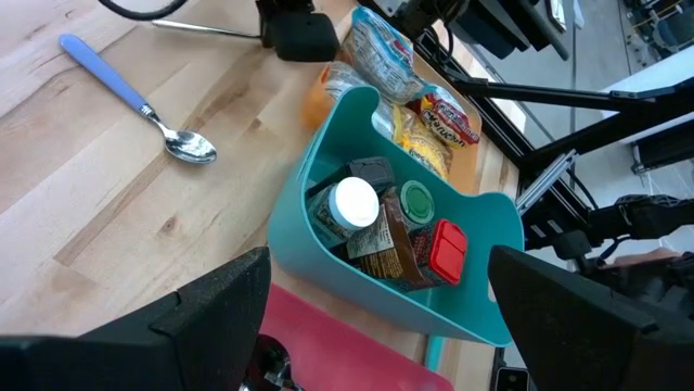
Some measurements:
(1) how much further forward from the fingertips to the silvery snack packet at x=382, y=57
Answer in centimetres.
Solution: 36.4 cm
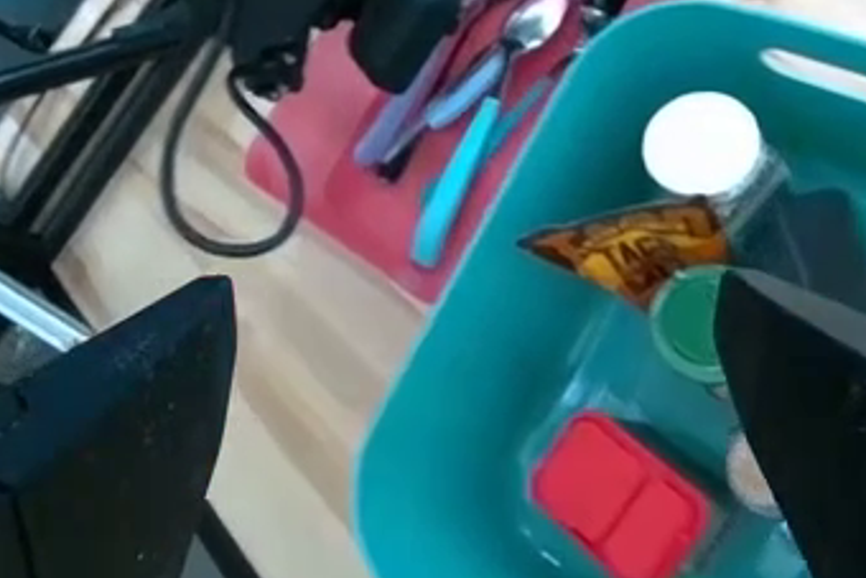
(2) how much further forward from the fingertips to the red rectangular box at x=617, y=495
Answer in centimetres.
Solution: 17.2 cm
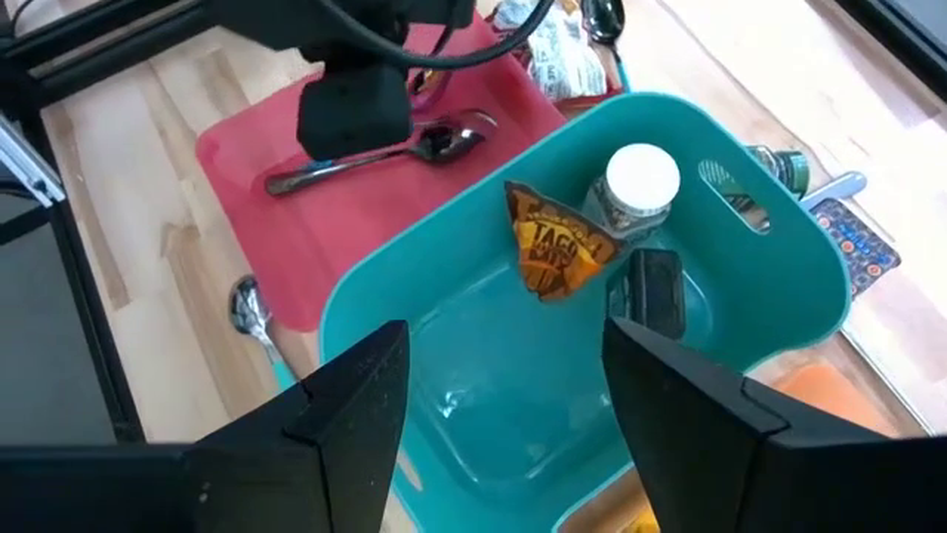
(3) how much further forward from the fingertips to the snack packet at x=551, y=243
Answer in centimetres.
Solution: 21.5 cm
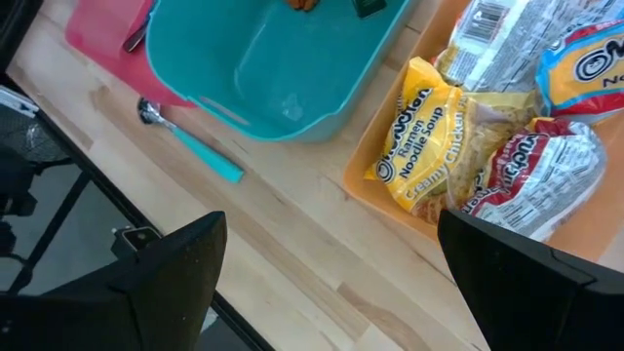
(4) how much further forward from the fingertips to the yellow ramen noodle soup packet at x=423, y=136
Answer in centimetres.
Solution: 17.1 cm
